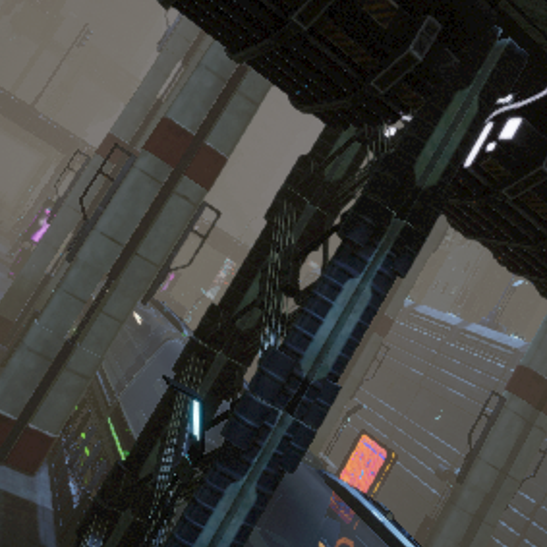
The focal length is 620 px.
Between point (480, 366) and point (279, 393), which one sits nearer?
point (279, 393)

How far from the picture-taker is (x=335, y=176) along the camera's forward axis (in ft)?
35.5

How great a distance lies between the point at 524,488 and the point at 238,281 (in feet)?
102

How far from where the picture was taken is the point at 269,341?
8652 millimetres

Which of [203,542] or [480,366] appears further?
[480,366]

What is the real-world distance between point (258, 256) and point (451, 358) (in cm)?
3685

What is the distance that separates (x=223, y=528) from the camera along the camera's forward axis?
27.0ft

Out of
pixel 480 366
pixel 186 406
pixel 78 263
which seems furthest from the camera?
pixel 480 366

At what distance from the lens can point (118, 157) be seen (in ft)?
86.2

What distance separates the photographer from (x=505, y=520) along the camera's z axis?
117 ft

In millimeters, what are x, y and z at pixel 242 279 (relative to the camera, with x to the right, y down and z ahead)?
(-553, 47, 10498)

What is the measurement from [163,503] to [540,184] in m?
6.87

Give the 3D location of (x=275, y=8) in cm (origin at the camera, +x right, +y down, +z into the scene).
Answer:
(1, -330, 739)

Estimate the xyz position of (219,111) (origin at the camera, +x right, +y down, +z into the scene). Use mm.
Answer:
(-1550, -4615, 16920)

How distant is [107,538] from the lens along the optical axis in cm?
1031

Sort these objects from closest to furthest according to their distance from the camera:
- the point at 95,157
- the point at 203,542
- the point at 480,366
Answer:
the point at 203,542
the point at 95,157
the point at 480,366

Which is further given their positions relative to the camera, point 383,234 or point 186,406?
point 186,406

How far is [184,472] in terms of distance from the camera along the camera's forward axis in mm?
8218

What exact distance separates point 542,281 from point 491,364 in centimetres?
3175

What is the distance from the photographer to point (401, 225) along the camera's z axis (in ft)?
27.7

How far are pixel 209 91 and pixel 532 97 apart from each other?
1021cm

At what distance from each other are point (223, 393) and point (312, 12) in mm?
6277

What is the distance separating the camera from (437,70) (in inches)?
308
